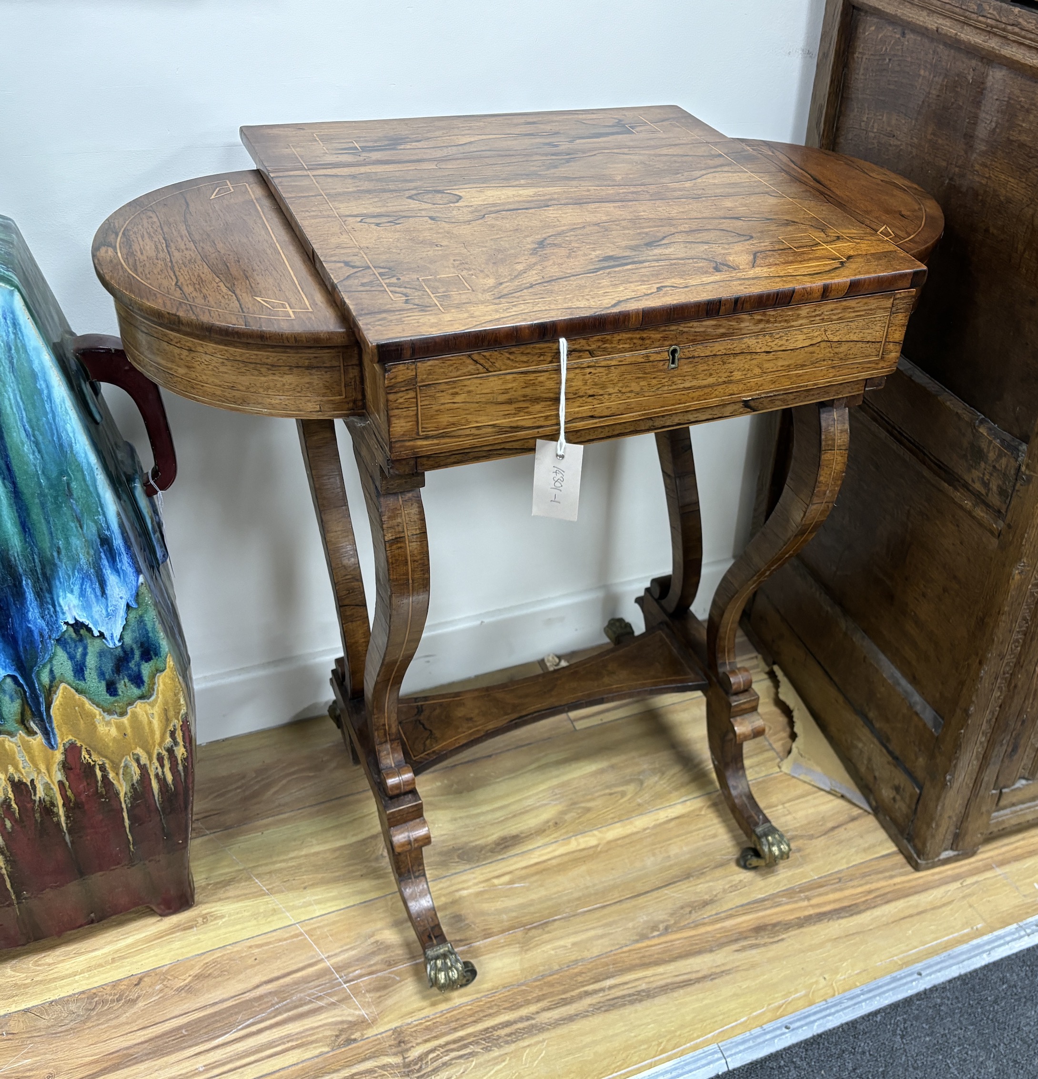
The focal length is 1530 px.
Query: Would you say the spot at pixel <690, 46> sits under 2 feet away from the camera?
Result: No
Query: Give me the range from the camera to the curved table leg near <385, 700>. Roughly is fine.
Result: Approx. 5 feet
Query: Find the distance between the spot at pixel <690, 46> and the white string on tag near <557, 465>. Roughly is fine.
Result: Approx. 2 feet
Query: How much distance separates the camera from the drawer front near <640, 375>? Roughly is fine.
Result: Approx. 4 feet
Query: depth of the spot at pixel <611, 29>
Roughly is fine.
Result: Approx. 5 feet
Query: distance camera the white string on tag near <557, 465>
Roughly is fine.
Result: Approx. 4 feet
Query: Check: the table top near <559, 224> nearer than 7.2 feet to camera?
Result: Yes
